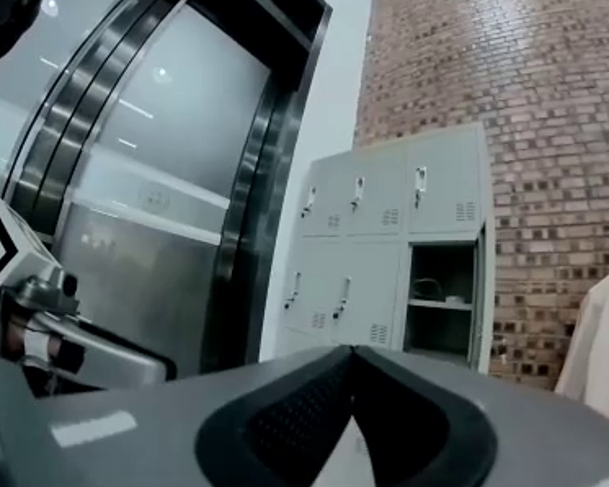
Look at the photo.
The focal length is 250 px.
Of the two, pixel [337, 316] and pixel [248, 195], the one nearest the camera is pixel [337, 316].
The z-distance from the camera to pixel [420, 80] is one hundred forty-four centimetres.
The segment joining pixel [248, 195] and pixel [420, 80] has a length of one hundred forty-six centimetres.
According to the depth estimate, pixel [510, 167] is ninety-four centimetres from the camera.
